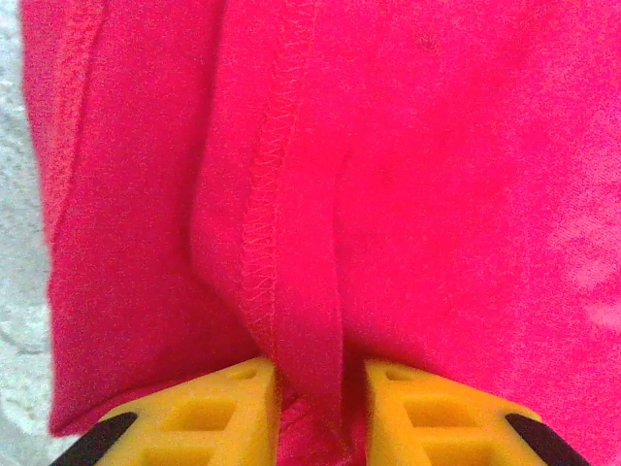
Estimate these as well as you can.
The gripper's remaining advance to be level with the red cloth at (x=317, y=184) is 12 millimetres.
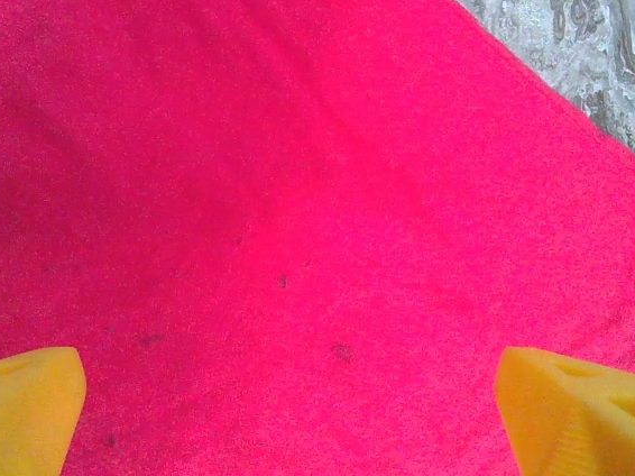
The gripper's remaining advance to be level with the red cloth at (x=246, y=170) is 76 millimetres.
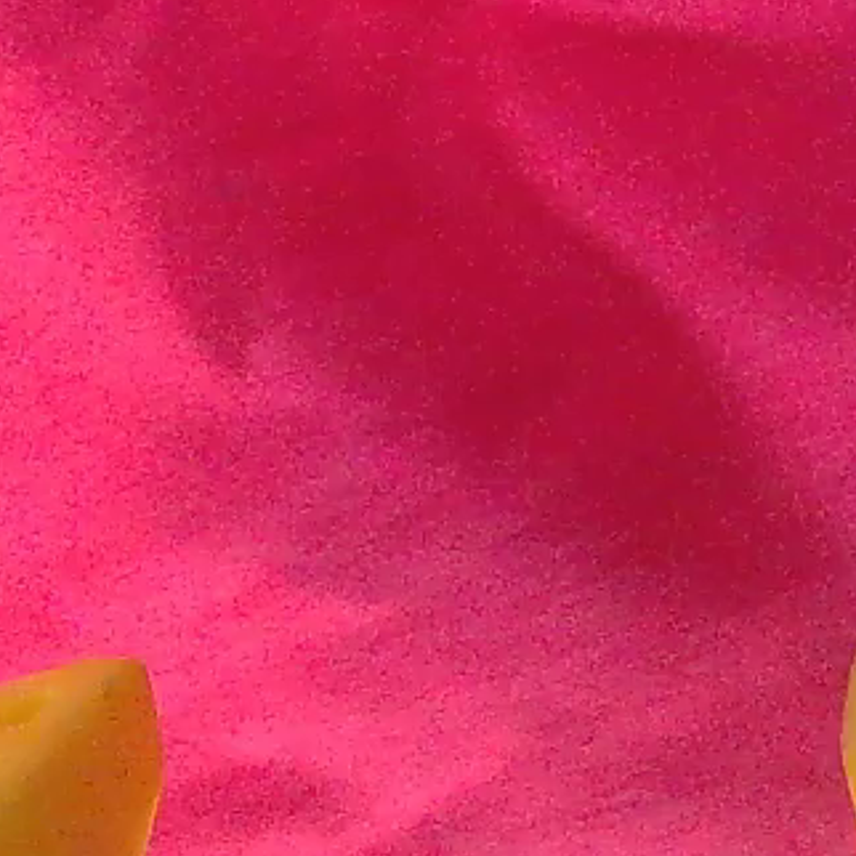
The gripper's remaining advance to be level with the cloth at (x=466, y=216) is 11 millimetres.
